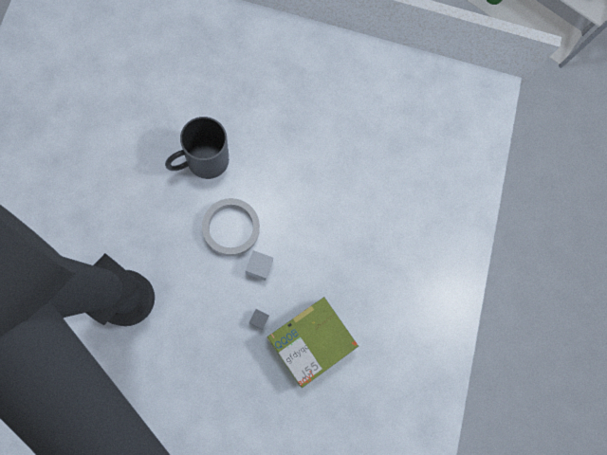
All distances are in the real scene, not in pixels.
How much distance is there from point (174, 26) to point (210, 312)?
54.2 centimetres

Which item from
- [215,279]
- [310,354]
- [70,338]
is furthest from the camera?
[215,279]

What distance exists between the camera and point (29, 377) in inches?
10.77

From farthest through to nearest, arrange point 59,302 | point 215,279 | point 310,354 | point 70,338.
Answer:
point 215,279
point 310,354
point 59,302
point 70,338

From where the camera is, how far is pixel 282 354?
35.58 inches

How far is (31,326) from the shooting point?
272 millimetres

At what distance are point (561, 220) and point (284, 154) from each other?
1.12 metres

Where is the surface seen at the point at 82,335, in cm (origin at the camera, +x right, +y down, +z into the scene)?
(-36.3, 17.7, 93.6)

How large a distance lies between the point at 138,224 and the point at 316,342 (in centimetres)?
36.7

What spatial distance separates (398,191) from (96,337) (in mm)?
583

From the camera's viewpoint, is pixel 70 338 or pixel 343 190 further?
pixel 343 190

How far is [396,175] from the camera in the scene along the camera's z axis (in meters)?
1.05

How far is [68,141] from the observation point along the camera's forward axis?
1004mm

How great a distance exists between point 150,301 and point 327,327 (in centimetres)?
29.2

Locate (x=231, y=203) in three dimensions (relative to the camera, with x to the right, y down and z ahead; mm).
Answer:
(-124, -42, 983)

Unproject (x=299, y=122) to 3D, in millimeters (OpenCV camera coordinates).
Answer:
(-8, -194, 1052)

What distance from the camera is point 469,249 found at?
1.03 meters

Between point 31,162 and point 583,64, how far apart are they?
1.73 metres

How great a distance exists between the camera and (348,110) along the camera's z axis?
3.499ft

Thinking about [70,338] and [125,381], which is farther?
[125,381]

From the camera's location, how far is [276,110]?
105.3 centimetres

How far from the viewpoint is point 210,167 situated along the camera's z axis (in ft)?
3.12
